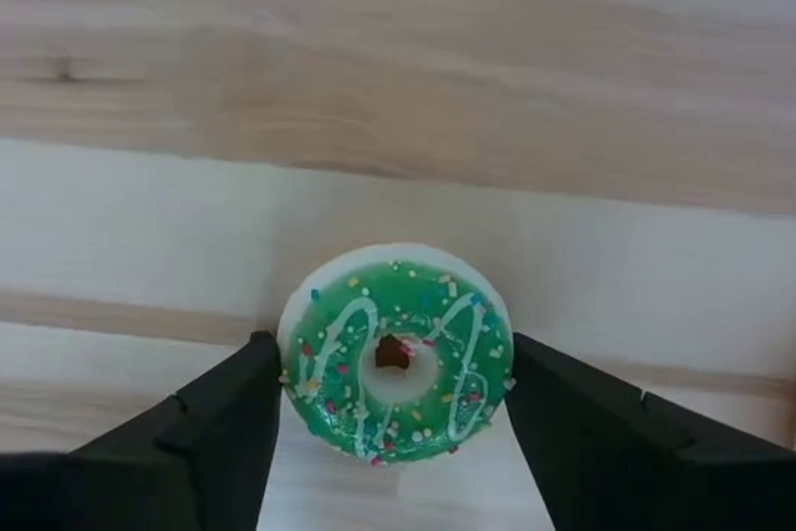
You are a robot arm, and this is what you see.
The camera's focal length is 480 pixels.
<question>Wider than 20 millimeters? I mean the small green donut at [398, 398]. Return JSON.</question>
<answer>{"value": true}</answer>
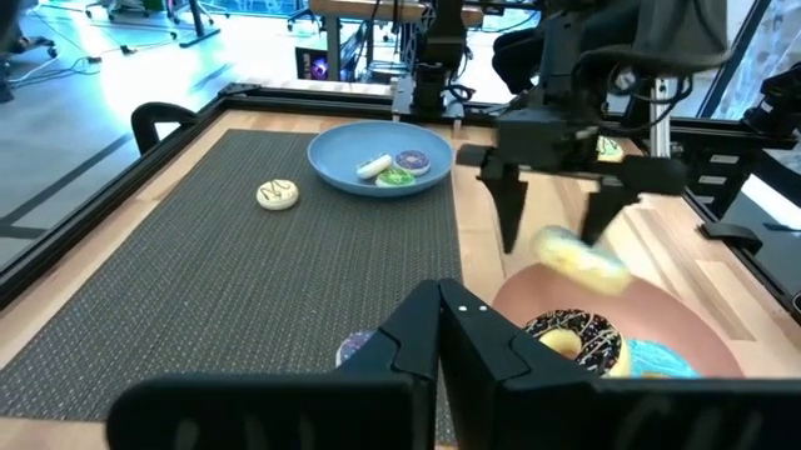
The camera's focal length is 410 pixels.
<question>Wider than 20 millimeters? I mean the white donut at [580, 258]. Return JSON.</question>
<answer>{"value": true}</answer>
